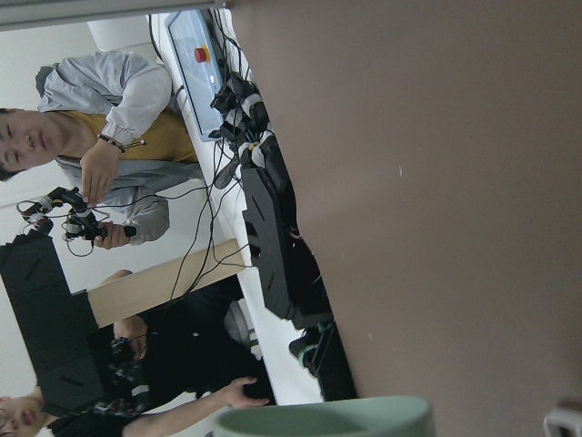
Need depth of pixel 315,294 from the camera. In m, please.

Roughly 0.649 m

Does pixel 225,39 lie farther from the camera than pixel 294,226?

Yes

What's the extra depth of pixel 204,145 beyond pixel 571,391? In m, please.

Roughly 0.850 m

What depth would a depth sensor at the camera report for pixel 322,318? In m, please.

Roughly 0.645 m

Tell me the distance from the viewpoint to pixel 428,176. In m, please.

Roughly 0.383 m

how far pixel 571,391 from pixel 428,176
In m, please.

Roughly 0.204 m

